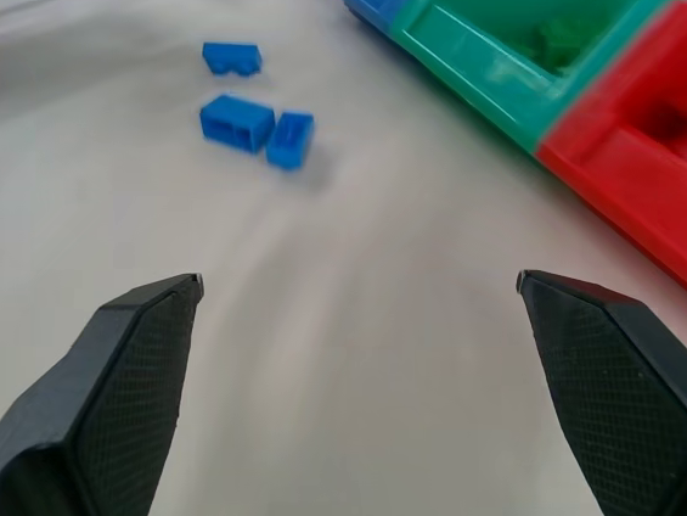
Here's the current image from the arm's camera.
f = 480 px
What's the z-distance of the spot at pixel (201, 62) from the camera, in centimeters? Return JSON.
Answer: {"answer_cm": 28.1}
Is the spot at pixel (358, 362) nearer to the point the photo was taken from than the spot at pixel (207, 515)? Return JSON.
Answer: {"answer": false}
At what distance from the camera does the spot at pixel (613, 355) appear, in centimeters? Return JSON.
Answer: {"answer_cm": 7.2}
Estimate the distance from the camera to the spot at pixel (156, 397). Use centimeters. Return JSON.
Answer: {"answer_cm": 7.7}
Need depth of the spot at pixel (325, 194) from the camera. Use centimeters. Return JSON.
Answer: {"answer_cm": 20.3}
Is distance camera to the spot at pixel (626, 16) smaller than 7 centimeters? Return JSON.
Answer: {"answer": false}
